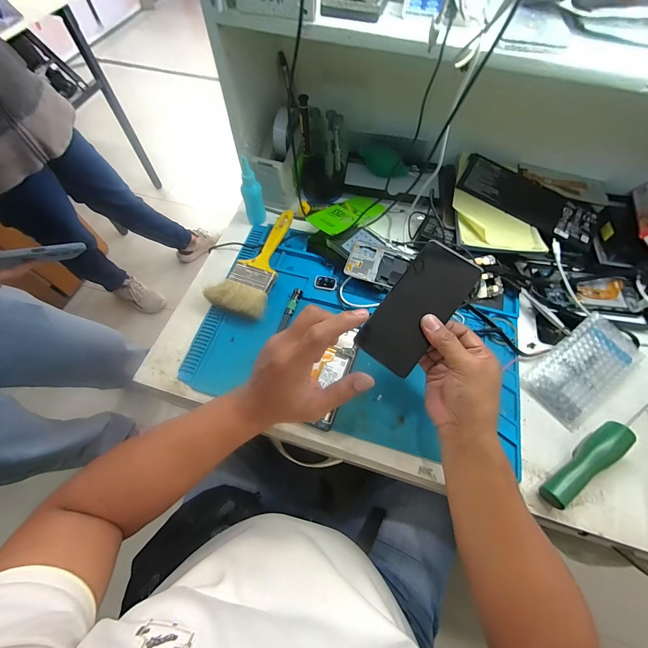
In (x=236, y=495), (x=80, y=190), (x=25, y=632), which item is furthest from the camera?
(x=80, y=190)

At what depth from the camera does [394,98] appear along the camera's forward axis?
53.7 cm

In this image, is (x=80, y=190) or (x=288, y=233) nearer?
(x=288, y=233)

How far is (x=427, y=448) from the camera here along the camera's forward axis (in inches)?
15.43

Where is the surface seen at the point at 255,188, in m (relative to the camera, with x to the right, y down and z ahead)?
(-0.116, -0.231, 0.510)

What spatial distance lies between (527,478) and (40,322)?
0.866 m

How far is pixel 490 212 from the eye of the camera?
52.8 centimetres

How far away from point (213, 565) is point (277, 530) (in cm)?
8.7

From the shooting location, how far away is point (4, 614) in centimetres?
20.4

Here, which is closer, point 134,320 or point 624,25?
point 624,25

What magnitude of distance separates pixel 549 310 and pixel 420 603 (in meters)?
0.477

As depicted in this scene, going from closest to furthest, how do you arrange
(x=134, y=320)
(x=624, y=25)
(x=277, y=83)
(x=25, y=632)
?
(x=25, y=632)
(x=624, y=25)
(x=277, y=83)
(x=134, y=320)

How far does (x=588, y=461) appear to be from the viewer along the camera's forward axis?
1.198 feet

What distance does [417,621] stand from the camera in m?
0.430

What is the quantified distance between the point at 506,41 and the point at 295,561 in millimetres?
607

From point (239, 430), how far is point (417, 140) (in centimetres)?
58.7

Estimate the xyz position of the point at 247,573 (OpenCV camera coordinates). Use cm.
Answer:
(-7.9, 25.8, 30.9)

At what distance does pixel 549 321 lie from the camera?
45.7 centimetres

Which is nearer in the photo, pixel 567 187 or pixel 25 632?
pixel 25 632

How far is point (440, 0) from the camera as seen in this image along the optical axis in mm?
338

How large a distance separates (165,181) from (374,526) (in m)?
1.839

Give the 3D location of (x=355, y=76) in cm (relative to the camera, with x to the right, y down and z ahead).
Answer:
(5.6, -43.4, 52.5)

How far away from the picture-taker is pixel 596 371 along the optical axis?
16.88 inches
